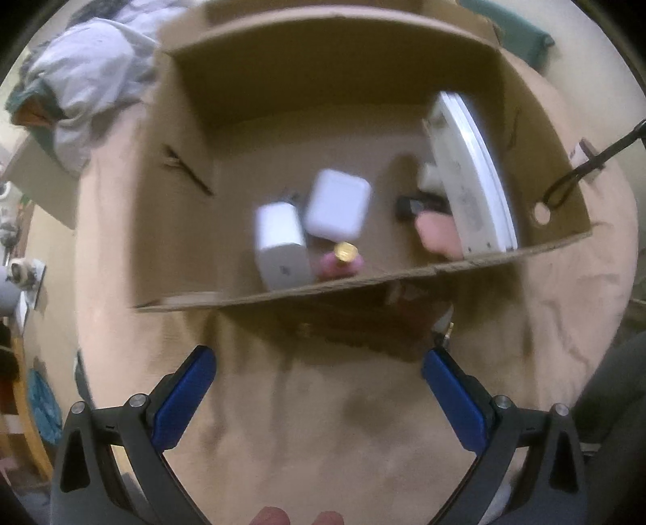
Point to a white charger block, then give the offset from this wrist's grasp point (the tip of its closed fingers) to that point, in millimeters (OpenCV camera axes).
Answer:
[281, 246], offset (-21, -50, 1)

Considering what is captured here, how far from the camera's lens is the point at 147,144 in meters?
0.093

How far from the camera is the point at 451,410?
0.074m

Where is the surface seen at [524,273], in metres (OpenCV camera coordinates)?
(0.192, -0.001, 0.177)

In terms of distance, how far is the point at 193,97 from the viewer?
0.146 m

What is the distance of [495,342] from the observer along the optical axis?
0.520ft

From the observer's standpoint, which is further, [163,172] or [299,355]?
[299,355]

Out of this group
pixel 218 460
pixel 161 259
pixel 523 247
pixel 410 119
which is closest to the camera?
pixel 161 259

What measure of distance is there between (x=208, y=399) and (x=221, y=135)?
22.9cm

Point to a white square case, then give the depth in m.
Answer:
(337,204), 0.172 m

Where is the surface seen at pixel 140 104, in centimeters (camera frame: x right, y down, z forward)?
(-32.2, -30.4, 27.8)

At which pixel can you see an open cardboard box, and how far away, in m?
(194, 101), 0.149 m

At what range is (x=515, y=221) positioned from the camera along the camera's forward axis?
179 millimetres

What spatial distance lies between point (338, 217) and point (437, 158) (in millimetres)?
96

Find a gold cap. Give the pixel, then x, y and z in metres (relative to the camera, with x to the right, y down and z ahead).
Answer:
[343, 259], at (0.012, -0.008, 0.125)

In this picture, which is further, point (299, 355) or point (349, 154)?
point (349, 154)

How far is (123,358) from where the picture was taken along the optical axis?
0.505 feet

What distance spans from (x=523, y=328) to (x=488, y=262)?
13.7 centimetres

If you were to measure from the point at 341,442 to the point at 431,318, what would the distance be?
10.4 cm

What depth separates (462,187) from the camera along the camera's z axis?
0.146 meters

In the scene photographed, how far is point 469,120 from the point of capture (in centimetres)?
12.7

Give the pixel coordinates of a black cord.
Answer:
[613,147]
